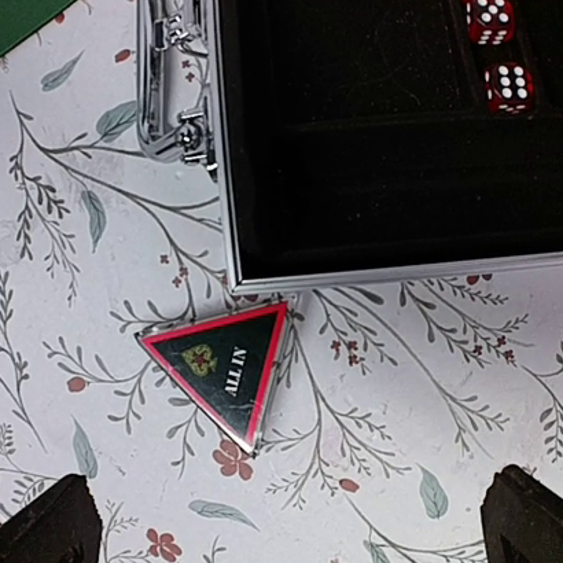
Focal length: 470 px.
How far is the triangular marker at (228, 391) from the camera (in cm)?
17.9
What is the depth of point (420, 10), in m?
0.160
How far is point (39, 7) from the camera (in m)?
0.191
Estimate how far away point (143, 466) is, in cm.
18.8
